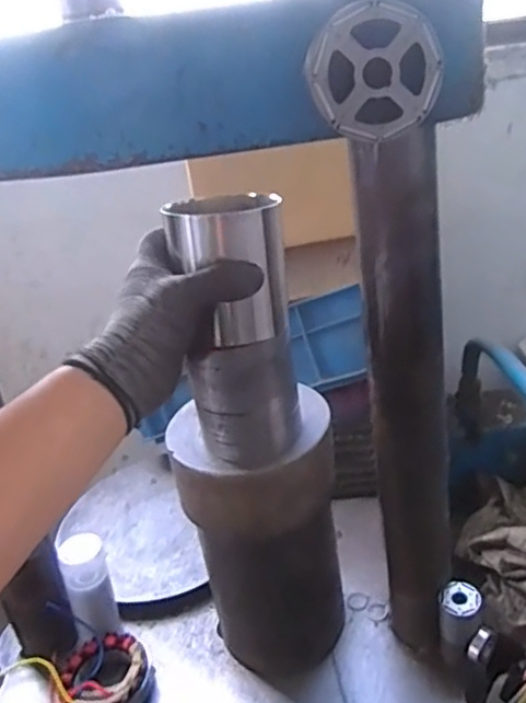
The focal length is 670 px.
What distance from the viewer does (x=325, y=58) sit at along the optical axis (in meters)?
0.37

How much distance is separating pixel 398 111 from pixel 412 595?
472 mm

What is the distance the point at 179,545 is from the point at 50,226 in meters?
0.61

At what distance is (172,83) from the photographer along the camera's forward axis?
39.8 cm

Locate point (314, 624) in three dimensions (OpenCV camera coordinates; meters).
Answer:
(0.051, 0.266, 0.668)

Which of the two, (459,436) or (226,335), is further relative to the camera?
(459,436)

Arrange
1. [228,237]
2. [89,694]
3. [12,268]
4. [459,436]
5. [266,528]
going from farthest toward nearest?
[12,268] > [459,436] > [89,694] > [266,528] > [228,237]

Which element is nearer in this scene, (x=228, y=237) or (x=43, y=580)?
(x=228, y=237)

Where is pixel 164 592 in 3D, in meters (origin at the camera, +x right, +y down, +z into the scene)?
(-0.108, 0.266, 0.764)

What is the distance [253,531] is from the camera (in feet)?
1.89

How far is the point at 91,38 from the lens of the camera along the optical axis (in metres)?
0.39

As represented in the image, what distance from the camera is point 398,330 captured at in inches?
20.88

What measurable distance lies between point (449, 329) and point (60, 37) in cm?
95.1

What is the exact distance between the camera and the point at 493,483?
1040mm

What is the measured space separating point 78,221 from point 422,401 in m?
0.80

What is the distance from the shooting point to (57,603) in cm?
69.9

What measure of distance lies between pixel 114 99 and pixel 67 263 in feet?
2.74

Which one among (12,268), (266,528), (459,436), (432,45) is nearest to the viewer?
(432,45)

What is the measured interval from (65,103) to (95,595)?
1.673 feet

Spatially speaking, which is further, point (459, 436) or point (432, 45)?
point (459, 436)

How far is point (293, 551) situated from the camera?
60.1cm

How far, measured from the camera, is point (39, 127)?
40.7 cm

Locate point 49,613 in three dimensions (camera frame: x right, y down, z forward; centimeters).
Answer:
(-21.2, 26.1, 70.1)
